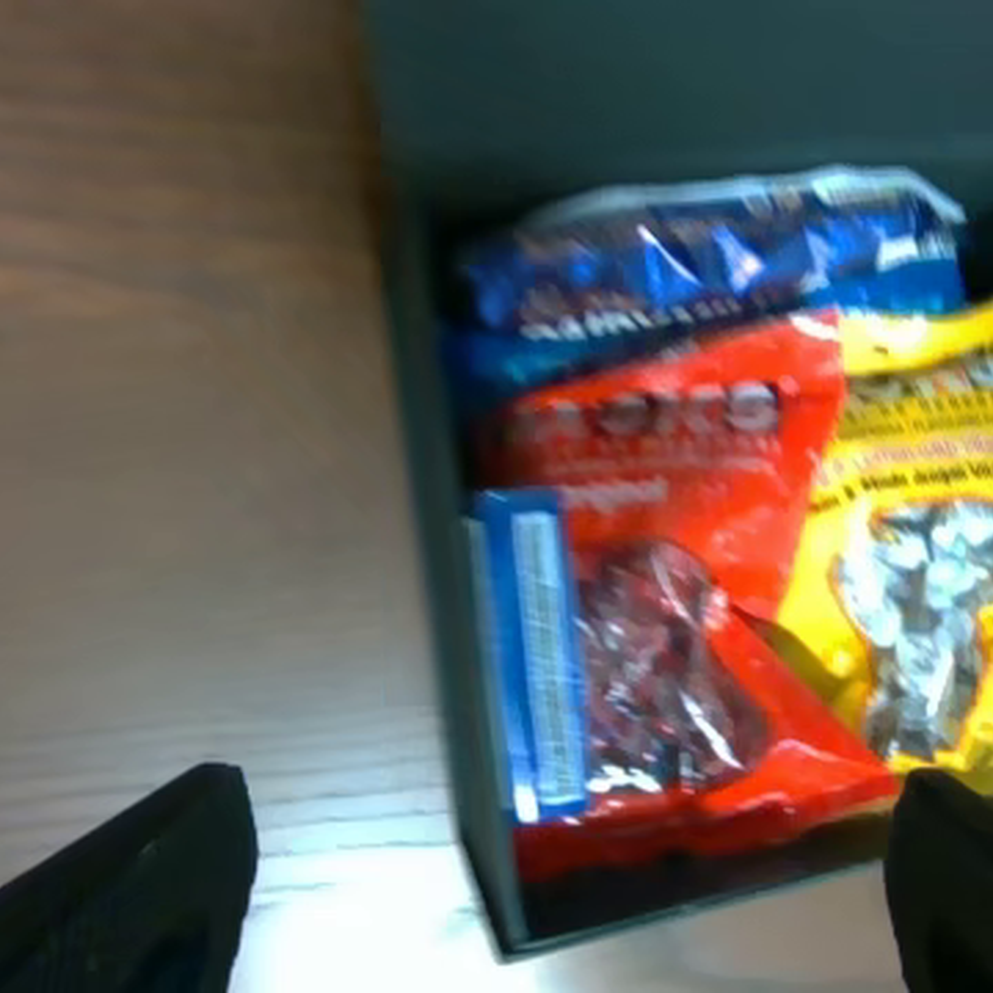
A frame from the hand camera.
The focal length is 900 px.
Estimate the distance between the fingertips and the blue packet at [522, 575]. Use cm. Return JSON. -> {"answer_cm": 11.0}
